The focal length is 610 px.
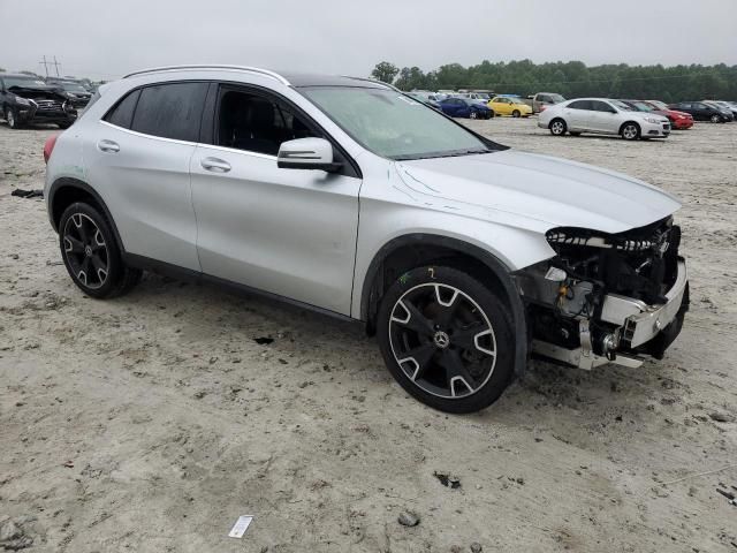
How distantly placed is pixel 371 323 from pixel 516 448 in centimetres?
103

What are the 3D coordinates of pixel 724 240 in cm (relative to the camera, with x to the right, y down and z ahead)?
(395, -40, 679)

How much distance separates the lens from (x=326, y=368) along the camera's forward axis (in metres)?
3.79

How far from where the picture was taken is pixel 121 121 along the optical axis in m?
4.46

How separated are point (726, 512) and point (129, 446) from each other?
2.68 metres

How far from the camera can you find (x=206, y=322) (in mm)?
4480

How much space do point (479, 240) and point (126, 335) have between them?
2652 mm

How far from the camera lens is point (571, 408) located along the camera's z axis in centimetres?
337

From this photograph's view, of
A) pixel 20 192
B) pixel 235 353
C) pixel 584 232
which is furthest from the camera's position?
pixel 20 192

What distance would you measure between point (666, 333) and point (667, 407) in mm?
498

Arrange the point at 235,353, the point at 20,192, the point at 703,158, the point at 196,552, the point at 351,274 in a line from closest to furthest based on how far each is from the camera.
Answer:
the point at 196,552
the point at 351,274
the point at 235,353
the point at 20,192
the point at 703,158

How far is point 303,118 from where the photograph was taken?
140 inches

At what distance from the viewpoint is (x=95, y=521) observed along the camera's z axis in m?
2.44

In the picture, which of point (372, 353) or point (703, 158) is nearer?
point (372, 353)

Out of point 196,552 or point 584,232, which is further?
point 584,232

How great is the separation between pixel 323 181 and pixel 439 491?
171cm

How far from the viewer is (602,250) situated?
2.99m

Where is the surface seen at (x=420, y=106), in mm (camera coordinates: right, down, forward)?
(377, -1223, 4406)

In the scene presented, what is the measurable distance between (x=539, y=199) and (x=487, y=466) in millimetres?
1277

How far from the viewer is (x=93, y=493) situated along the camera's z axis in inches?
102

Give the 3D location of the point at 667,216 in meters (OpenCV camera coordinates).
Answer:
(1.57, -0.32, 3.21)

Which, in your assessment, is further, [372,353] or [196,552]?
[372,353]

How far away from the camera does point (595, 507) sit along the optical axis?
102 inches
